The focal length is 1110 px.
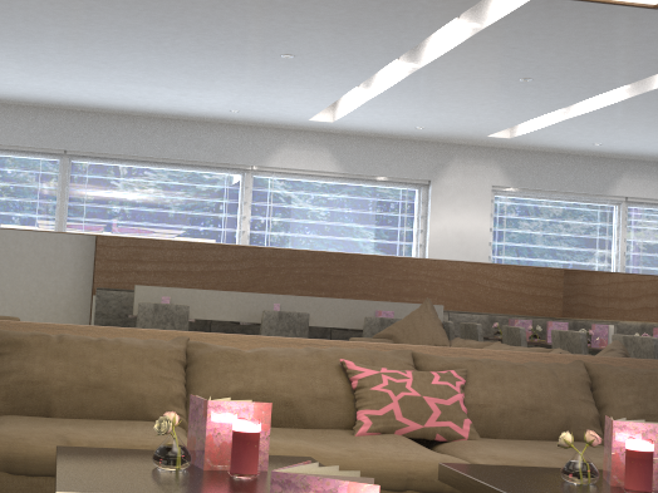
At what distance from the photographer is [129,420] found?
3.52 metres

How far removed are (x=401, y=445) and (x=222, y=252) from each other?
3.28 ft

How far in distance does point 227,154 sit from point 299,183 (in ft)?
2.59

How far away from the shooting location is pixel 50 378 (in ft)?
11.4

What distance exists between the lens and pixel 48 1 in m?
6.42

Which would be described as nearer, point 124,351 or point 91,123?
point 124,351

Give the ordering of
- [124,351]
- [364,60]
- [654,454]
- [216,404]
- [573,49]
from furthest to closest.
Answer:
1. [364,60]
2. [573,49]
3. [124,351]
4. [654,454]
5. [216,404]

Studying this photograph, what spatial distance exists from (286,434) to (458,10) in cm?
344

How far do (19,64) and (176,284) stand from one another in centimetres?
493

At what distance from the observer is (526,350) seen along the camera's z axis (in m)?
4.23

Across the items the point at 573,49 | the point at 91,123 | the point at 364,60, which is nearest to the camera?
the point at 573,49

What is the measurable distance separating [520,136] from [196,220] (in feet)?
10.3

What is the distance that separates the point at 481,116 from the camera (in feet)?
31.1

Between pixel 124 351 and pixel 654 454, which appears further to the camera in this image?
pixel 124 351

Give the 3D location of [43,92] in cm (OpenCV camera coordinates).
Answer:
(-246, -133, 937)

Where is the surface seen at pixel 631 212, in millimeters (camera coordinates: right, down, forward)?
(3078, -351, 11666)

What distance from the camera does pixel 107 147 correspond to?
10251 mm

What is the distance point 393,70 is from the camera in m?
8.37

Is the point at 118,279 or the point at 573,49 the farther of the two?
the point at 573,49

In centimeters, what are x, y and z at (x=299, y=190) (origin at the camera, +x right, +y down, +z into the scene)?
(-29, -55, 1085)

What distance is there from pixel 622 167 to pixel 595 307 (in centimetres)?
751

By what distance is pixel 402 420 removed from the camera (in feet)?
11.9

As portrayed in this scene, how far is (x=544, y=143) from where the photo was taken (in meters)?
10.8
